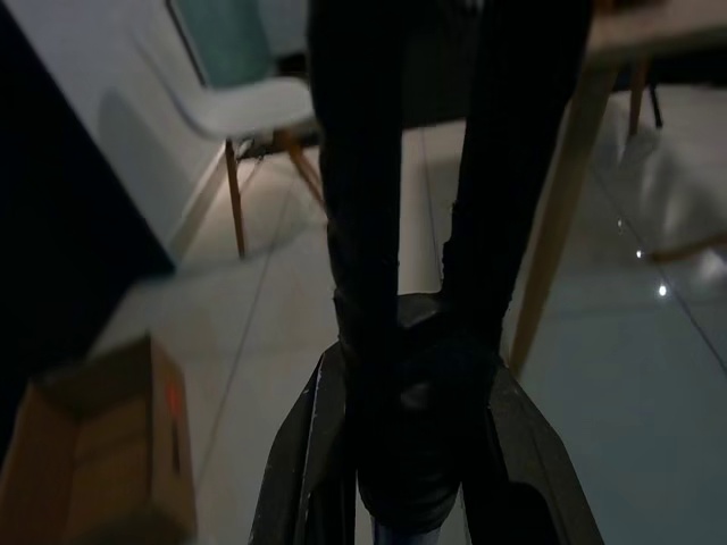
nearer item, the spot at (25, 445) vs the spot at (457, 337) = the spot at (457, 337)
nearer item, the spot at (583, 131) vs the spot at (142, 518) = the spot at (583, 131)
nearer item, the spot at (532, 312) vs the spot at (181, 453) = the spot at (532, 312)
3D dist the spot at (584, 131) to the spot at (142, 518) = 0.915 m
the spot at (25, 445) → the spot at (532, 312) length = 0.979 m
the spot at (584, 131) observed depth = 0.551 m
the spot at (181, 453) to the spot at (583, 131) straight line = 0.924 m
